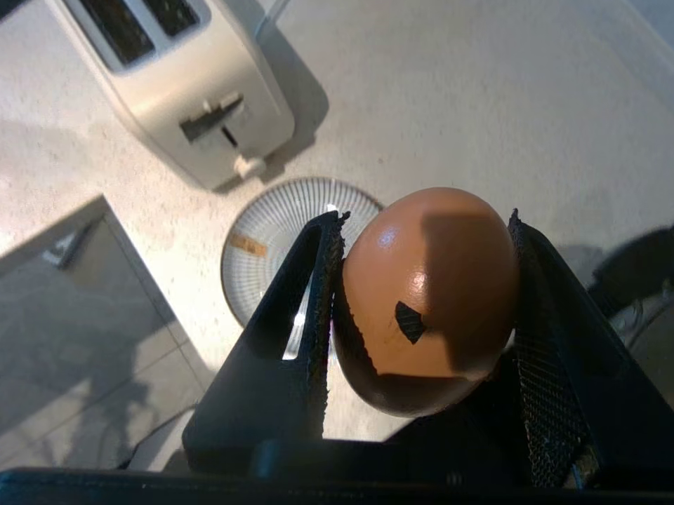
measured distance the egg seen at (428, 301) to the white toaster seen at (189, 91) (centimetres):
33
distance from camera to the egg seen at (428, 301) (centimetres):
9
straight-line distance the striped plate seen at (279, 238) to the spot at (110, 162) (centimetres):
22
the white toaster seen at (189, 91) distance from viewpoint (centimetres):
36
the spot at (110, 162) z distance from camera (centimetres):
53
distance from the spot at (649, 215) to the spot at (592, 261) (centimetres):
8
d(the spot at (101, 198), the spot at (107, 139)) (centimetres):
7
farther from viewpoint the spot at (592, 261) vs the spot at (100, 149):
spot at (100, 149)
